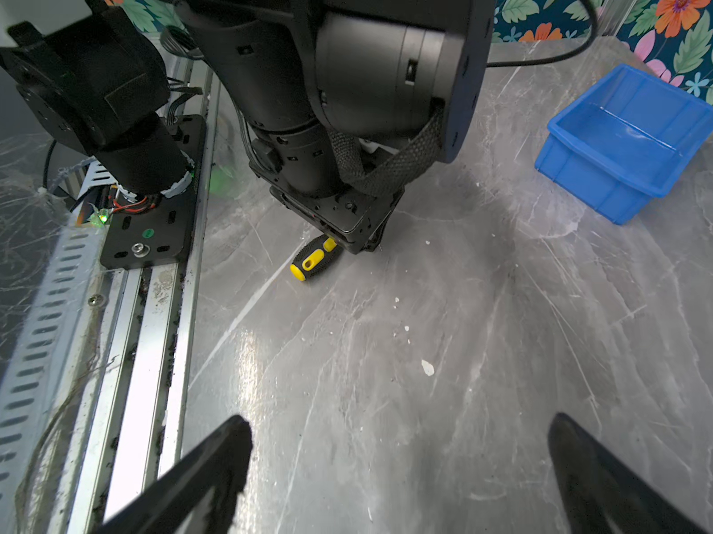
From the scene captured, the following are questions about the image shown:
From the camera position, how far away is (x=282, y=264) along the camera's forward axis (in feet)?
1.004

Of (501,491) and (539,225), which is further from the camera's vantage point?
(539,225)

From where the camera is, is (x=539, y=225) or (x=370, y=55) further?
(x=539, y=225)

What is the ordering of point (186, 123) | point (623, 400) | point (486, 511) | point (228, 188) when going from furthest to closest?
point (186, 123), point (228, 188), point (623, 400), point (486, 511)

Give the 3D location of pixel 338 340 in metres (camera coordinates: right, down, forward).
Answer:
(-0.014, 0.060, 0.268)

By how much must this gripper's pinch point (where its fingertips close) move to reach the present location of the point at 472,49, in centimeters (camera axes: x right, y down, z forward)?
(3.1, -12.1, 0.6)

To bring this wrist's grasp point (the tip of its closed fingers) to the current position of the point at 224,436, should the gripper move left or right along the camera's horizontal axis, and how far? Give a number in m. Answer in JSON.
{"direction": "left", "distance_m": 0.048}

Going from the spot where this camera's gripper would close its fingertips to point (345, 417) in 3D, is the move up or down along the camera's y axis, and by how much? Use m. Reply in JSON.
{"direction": "down", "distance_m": 0.062}

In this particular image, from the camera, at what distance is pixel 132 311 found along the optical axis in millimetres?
290

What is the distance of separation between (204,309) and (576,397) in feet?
1.082

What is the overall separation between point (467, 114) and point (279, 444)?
23.9 cm

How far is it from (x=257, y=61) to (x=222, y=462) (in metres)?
0.139

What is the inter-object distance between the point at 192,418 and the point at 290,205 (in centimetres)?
16.8

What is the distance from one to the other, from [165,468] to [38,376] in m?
0.129

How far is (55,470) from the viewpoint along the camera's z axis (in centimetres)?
23.7

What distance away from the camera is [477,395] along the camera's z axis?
23.9cm

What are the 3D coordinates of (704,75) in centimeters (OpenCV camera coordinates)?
(55.4, -28.7, 40.5)

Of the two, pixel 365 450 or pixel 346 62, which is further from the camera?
pixel 365 450

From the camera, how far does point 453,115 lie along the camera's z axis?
0.350 ft

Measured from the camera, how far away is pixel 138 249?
30.5 centimetres

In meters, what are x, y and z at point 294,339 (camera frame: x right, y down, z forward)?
(-0.052, 0.059, 0.270)

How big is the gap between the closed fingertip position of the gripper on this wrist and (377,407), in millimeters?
156

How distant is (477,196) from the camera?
0.338 m

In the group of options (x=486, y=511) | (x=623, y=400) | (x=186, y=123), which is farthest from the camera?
(x=186, y=123)

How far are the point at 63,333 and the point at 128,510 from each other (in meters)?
0.289

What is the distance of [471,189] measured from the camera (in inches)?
13.54

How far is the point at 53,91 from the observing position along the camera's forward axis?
22.6 centimetres
